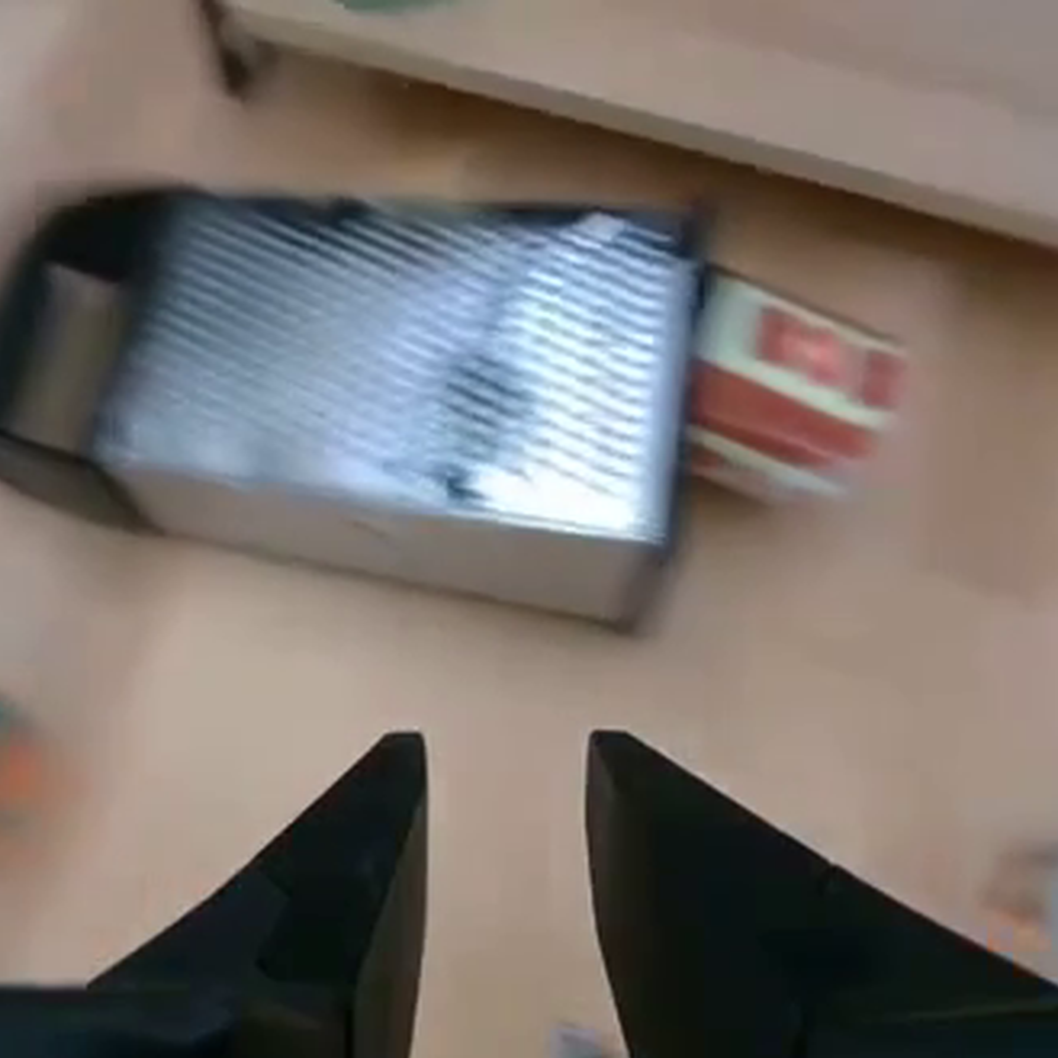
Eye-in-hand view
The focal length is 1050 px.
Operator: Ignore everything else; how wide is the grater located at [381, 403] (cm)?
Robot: Around 12.0cm
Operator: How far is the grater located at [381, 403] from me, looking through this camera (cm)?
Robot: Around 30.7cm
